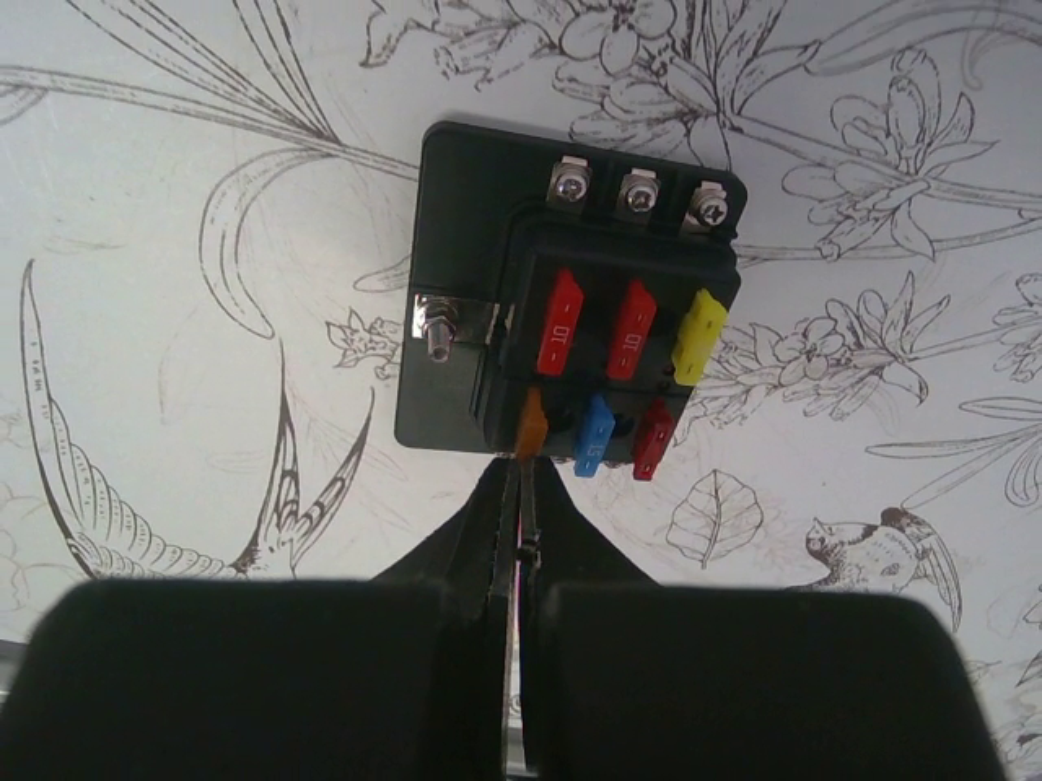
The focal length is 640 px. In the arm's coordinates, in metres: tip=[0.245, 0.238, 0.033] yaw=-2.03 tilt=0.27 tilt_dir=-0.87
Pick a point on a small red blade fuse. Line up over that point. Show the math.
Small red blade fuse: pixel (565, 296)
Where the gripper would land: (498, 443)
Gap right in the image ≈ 0.015 m
Gap up in the image ≈ 0.043 m
Image right, in the arm's axes = (cos(yaw), sin(yaw)) = (cos(-2.03), sin(-2.03)) = (-0.443, -0.896)
Image up, in the arm's axes = (-sin(yaw), cos(yaw)) = (0.896, -0.443)
Move = gap right × image right + gap up × image up = 0.015 × (-0.443, -0.896) + 0.043 × (0.896, -0.443) = (0.032, -0.032) m
New position = tip + move = (0.245, 0.238) + (0.032, -0.032) = (0.277, 0.206) m
Length of the move = √(0.032² + (-0.032)²) = 0.045 m
Lined up to begin with (within 0.02 m)? 0.045 ≥ 0.02, so no
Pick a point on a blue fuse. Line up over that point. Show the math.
Blue fuse: pixel (598, 423)
Where the gripper would land: (498, 443)
Gap right in the image ≈ 0.022 m
Gap up in the image ≈ 0.012 m
Image right, in the arm's axes = (cos(yaw), sin(yaw)) = (cos(-2.03), sin(-2.03)) = (-0.443, -0.896)
Image up, in the arm's axes = (-sin(yaw), cos(yaw)) = (0.896, -0.443)
Move = gap right × image right + gap up × image up = 0.022 × (-0.443, -0.896) + 0.012 × (0.896, -0.443) = (0.001, -0.025) m
New position = tip + move = (0.245, 0.238) + (0.001, -0.025) = (0.246, 0.213) m
Length of the move = √(0.001² + (-0.025)²) = 0.025 m
Lined up to begin with (within 0.02 m)? 0.025 ≥ 0.02, so no
